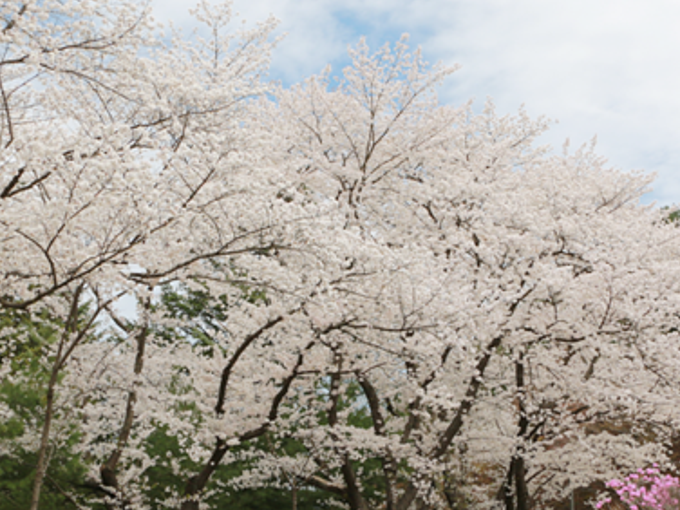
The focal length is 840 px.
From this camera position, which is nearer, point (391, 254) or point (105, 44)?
point (105, 44)

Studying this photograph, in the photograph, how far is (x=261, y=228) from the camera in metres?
11.9

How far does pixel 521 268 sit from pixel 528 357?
2.89 metres

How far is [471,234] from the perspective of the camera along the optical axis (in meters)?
19.3

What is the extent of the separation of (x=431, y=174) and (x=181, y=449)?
874 cm

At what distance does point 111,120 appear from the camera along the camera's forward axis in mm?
13319

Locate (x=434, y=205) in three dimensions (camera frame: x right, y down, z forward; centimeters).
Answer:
(223, -116, 1976)

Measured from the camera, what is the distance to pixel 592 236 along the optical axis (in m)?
18.2

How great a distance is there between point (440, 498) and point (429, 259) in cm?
654

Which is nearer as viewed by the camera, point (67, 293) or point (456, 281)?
point (67, 293)

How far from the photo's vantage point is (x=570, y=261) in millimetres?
18236

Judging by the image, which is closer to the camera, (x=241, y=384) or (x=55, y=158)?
(x=55, y=158)

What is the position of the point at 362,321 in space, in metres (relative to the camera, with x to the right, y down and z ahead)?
(0.39, 1.13, 14.30)

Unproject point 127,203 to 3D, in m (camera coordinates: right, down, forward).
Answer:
(-2.67, -0.64, 10.61)

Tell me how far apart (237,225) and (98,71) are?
2.81 metres

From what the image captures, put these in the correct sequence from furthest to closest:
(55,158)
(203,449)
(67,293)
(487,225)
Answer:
1. (487,225)
2. (203,449)
3. (67,293)
4. (55,158)

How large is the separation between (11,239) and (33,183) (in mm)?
961

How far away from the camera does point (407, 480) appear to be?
59.1 ft

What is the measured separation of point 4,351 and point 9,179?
5809mm

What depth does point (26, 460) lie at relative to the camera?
50.7 feet

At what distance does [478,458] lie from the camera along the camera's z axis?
2132 centimetres

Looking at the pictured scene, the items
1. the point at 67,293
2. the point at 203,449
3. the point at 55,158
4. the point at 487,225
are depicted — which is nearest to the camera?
the point at 55,158

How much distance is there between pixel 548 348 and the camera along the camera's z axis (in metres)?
18.9
